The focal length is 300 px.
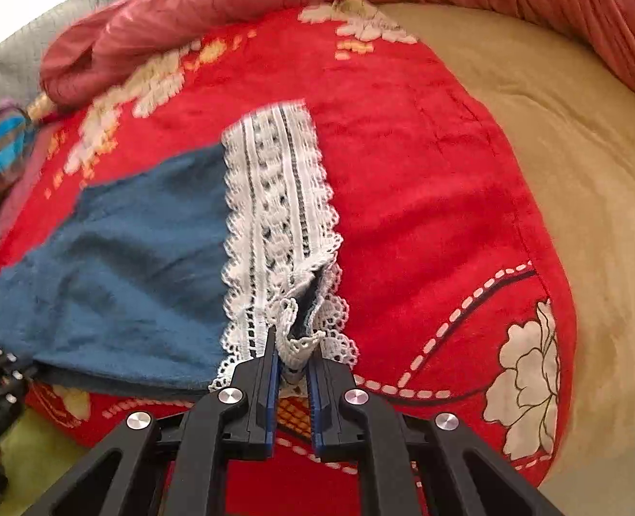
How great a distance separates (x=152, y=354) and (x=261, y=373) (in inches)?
3.90

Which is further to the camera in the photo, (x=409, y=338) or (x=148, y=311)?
(x=148, y=311)

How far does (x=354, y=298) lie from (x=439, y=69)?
0.790ft

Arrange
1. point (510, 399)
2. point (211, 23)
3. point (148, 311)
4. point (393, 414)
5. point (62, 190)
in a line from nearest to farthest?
point (393, 414) < point (510, 399) < point (148, 311) < point (62, 190) < point (211, 23)

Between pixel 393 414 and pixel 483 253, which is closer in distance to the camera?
pixel 393 414

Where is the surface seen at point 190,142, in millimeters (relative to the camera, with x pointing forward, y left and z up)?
(282, 135, 127)

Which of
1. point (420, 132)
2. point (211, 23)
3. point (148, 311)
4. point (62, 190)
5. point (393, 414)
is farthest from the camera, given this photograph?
point (211, 23)

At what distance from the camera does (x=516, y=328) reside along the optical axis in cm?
11.6

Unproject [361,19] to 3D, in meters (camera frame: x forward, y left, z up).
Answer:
(0.331, -0.075, 0.355)

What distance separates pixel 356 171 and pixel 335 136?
1.64 inches

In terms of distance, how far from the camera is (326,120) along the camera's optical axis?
0.22m

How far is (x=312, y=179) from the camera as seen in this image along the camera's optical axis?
173mm

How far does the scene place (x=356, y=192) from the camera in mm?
175

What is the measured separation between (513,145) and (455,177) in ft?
0.25

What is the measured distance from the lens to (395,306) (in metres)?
0.14

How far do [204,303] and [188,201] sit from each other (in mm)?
98

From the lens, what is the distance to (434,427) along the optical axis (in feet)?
0.21

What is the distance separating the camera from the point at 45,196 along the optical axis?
391mm

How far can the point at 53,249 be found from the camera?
0.24 metres

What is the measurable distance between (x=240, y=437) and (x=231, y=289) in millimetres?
100

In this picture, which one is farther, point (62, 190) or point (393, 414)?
point (62, 190)

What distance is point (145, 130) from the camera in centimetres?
34.4

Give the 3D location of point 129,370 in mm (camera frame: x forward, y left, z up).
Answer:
(142, 112, -67)
